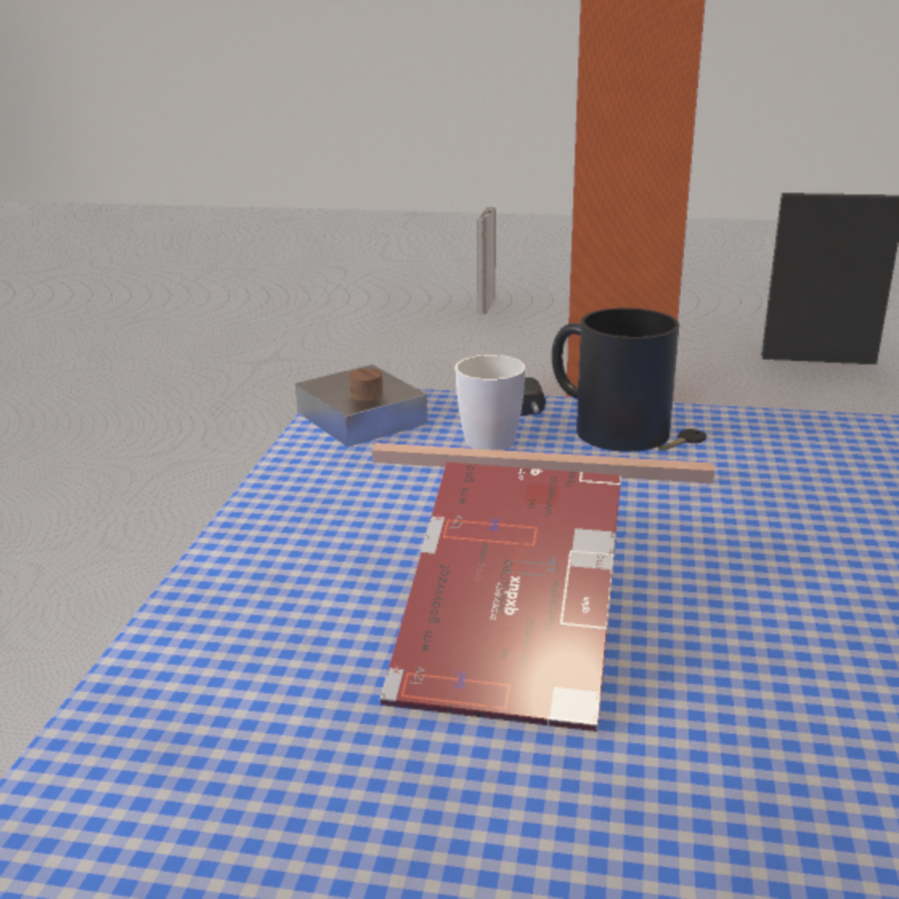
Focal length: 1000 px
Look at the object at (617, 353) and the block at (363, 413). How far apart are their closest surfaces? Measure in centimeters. 11
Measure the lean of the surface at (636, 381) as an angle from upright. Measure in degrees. 0
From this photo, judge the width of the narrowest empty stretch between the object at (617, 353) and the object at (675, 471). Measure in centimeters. 3
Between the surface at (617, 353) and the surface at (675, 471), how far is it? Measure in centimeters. 10
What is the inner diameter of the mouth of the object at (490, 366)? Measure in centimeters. 5
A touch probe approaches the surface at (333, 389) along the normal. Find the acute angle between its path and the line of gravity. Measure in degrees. 0
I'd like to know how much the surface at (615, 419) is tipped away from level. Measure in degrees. 90
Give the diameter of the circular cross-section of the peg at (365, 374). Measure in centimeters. 3
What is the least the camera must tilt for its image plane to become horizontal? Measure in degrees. 65
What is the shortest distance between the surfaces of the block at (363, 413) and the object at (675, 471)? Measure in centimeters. 3
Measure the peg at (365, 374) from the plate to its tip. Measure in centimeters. 2
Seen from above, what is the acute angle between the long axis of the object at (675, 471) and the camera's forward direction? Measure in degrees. 80
